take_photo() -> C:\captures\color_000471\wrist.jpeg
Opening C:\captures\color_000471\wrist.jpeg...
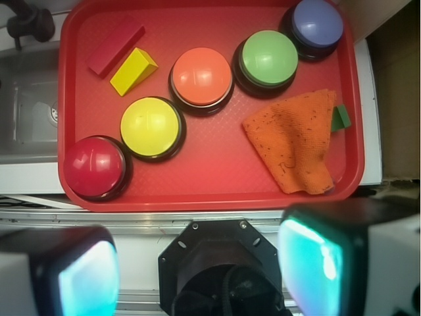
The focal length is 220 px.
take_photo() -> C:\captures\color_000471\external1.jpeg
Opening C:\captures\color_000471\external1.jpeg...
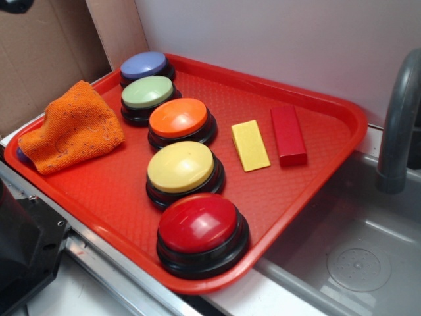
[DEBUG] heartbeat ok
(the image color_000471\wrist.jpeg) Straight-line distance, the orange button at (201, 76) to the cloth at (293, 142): 0.138 metres.
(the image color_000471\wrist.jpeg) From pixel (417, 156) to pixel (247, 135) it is 0.225 metres.
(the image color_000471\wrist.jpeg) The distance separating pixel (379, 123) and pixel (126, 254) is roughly 0.407 metres.
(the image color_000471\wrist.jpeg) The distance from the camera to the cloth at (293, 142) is 0.260 metres.
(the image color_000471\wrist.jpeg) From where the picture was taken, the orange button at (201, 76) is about 0.261 metres away.
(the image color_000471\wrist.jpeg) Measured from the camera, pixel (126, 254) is 0.295 metres away.
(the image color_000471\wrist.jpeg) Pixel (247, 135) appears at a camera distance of 0.295 metres.
